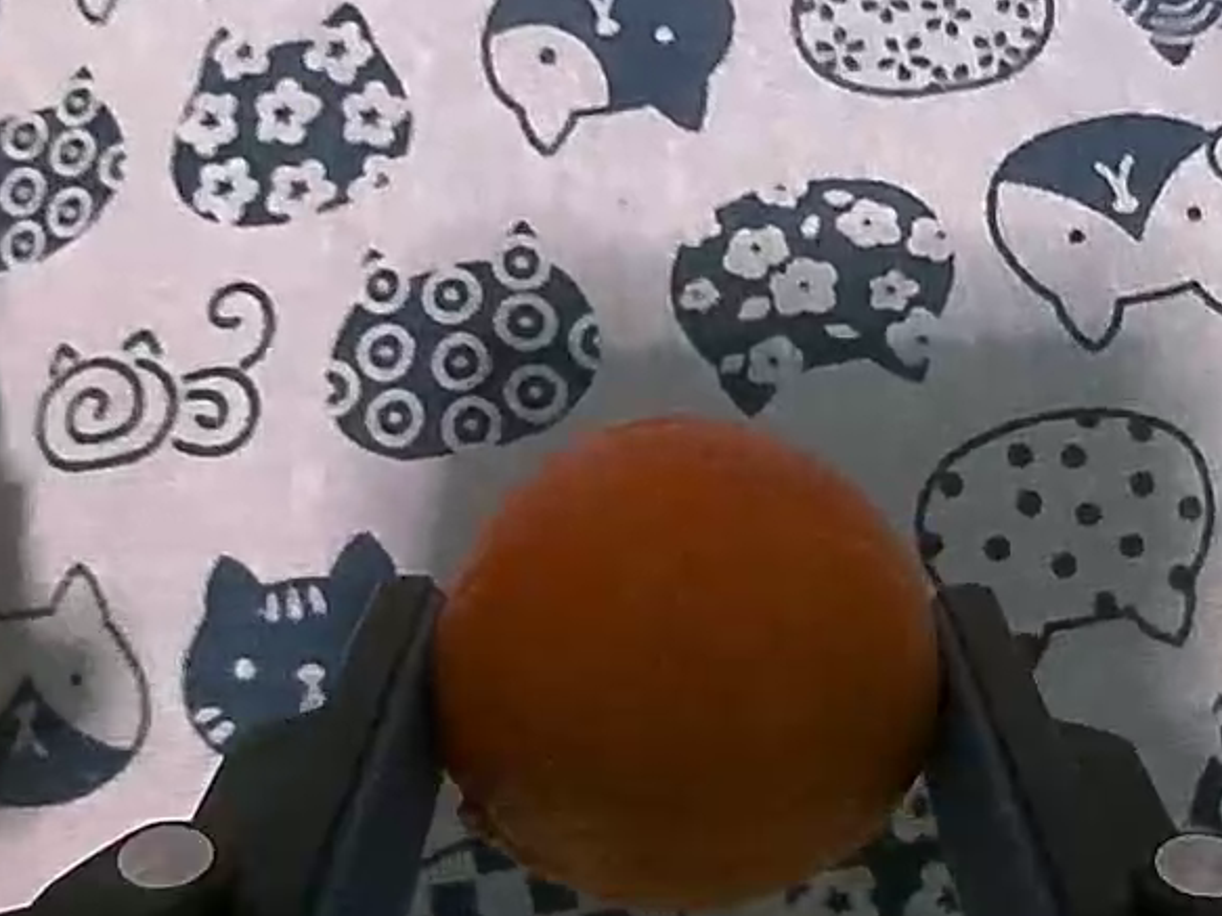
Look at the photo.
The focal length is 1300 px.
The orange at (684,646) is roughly 42 mm across.
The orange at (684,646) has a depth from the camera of 98 mm.
